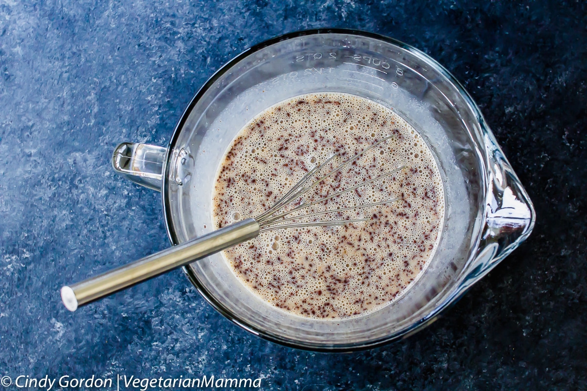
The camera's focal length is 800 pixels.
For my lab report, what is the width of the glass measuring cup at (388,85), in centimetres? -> Just about 21.2 centimetres.
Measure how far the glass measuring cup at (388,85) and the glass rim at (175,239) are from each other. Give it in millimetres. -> Looks like 181 millimetres.
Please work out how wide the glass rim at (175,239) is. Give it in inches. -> I'd estimate 8.1 inches.
